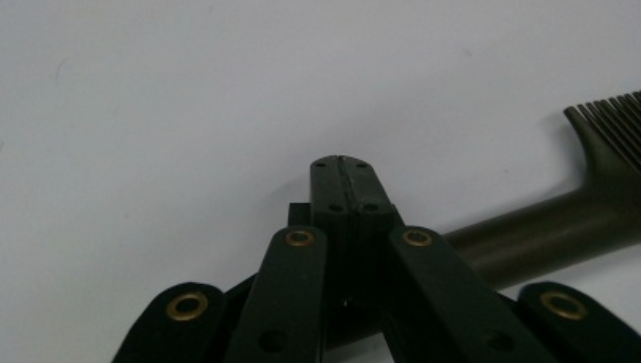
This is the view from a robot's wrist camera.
the spot at pixel (x=95, y=275)/the comb handle at (x=526, y=229) farther from lens: spot at pixel (x=95, y=275)
the spot at pixel (x=521, y=75) distance to camera (cm): 12.3
the spot at pixel (x=391, y=221) observed depth (cm): 7.8
the spot at pixel (x=78, y=314) distance from viewpoint (cm): 10.3
the spot at pixel (x=95, y=275) / the comb handle at (x=526, y=229) distance (cm): 12.6
